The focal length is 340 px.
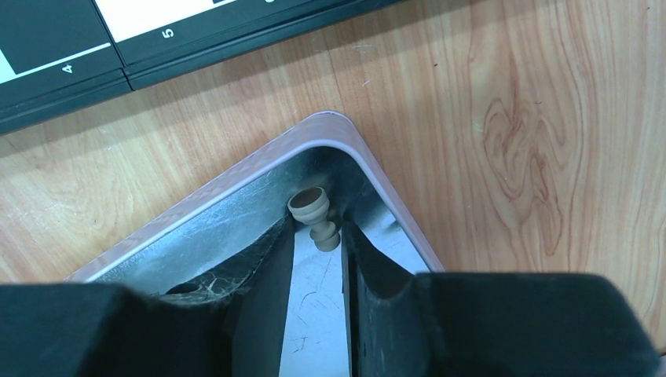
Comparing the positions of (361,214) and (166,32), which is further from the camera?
(361,214)

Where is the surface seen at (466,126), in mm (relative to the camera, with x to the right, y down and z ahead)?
(57, -25, 140)

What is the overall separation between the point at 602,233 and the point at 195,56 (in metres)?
0.191

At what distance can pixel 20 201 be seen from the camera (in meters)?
0.152

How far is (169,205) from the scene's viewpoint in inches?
6.01

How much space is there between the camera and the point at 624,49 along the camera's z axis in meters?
0.129

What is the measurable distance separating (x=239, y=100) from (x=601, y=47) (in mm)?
143

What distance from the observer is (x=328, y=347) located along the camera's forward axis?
182 millimetres

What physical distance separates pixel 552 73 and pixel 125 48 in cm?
15.7

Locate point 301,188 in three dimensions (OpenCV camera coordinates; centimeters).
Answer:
(-1.1, 0.1, 13.8)

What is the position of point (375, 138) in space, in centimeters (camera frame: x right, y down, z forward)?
(1.9, -2.0, 14.2)

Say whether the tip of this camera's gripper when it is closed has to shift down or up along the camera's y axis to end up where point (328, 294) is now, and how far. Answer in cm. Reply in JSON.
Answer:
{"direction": "down", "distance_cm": 3.5}

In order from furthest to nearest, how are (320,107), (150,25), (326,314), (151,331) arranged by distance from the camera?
(326,314) → (320,107) → (150,25) → (151,331)

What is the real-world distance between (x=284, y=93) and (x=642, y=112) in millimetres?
147

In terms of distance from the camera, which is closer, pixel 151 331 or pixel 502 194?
pixel 151 331

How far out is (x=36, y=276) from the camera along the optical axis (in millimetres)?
167

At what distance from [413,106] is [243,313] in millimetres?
104

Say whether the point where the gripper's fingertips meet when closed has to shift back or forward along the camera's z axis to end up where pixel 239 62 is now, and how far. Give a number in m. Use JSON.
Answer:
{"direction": "back", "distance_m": 0.018}

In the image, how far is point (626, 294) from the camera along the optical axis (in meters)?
0.169

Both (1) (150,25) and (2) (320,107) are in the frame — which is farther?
(2) (320,107)

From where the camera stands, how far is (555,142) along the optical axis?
0.142m

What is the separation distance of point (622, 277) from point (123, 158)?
0.795ft

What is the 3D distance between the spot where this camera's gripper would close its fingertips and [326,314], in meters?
0.053

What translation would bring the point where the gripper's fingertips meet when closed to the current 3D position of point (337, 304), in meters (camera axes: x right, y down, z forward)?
(0.010, 0.041, 0.021)

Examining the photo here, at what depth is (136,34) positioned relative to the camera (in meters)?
0.109

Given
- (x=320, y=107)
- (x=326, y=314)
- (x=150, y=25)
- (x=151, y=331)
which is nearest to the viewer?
(x=151, y=331)

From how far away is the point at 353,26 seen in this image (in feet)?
0.416
